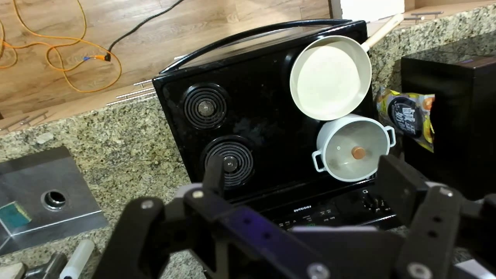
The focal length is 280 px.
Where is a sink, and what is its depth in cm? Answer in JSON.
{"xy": [35, 186], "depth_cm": 117.2}
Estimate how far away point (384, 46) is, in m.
1.068
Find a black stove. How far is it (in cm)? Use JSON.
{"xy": [267, 128], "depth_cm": 105.5}
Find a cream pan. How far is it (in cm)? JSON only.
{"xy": [329, 81], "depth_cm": 100.7}
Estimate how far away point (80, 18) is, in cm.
161.7
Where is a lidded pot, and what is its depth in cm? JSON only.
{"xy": [341, 155], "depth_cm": 103.3}
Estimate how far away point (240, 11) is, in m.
1.729
